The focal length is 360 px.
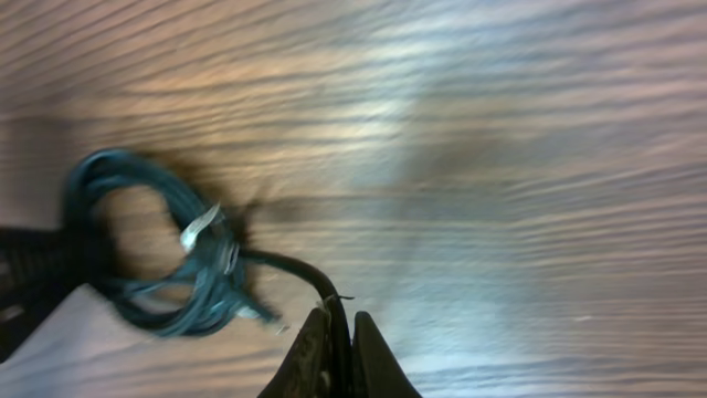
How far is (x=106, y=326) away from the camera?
25.1 cm

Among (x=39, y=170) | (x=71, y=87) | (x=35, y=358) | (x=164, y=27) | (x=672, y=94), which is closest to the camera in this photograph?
(x=672, y=94)

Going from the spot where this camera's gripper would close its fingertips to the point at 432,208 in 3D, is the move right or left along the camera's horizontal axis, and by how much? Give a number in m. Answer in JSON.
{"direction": "right", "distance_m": 0.039}

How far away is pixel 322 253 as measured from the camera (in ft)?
0.631

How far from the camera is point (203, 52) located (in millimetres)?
182

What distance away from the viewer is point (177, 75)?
0.619 feet

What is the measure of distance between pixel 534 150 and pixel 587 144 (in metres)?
0.020

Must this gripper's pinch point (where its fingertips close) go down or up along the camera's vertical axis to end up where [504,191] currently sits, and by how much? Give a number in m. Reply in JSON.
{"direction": "up", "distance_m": 0.037}

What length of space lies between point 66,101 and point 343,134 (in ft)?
0.564

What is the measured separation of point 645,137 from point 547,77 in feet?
0.149

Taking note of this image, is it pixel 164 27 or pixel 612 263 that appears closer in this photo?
pixel 612 263

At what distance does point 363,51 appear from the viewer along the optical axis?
6.39 inches

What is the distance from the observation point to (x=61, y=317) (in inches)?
10.28

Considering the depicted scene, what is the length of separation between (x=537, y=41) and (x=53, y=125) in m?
0.270

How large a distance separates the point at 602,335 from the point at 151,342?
26.7 cm

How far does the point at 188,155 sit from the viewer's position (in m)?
0.199

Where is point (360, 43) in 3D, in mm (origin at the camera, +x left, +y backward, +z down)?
(-5, -162, -69)

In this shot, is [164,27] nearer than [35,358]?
Yes

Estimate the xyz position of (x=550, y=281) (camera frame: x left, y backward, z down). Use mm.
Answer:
(-93, -166, 39)

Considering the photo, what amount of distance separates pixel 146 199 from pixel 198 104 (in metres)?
0.070

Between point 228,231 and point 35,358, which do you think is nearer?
point 228,231

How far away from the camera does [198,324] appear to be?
8.53 inches

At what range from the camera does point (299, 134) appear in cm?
18.0

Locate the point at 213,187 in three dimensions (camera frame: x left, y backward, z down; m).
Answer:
(0.076, -0.200, -0.005)

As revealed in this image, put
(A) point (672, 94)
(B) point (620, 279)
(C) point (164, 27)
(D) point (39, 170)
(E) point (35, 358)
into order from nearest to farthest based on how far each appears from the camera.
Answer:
(A) point (672, 94), (B) point (620, 279), (C) point (164, 27), (D) point (39, 170), (E) point (35, 358)

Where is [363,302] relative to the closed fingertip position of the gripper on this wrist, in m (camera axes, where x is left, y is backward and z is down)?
(-0.008, -0.098, 0.022)

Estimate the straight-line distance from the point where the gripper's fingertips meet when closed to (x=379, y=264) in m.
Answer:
0.092
